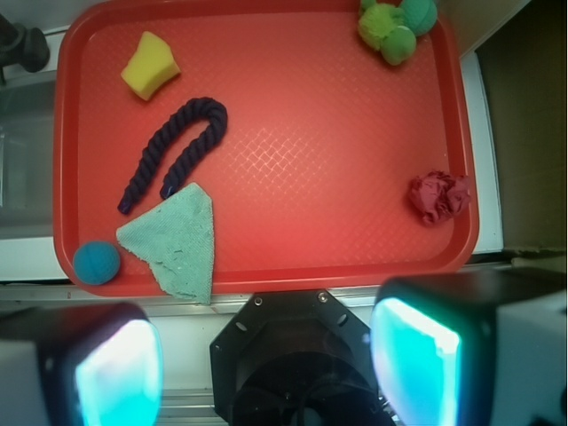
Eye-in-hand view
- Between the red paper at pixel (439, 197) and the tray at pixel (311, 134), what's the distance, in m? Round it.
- As the crow flies, the red paper at pixel (439, 197) to the tray at pixel (311, 134) is 0.14 m.
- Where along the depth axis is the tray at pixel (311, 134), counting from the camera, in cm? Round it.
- Seen from the camera, the tray at pixel (311, 134) lies at a depth of 31 cm.
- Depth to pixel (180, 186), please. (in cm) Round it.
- Pixel (180, 186) sits 31 cm from the camera.
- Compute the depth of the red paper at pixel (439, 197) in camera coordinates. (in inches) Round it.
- Seen from the camera, the red paper at pixel (439, 197) lies at a depth of 11 in.
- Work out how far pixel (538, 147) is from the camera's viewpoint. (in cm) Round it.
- Along the camera's viewing axis, pixel (538, 147) is 26 cm out.
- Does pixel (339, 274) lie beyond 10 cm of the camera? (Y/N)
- Y
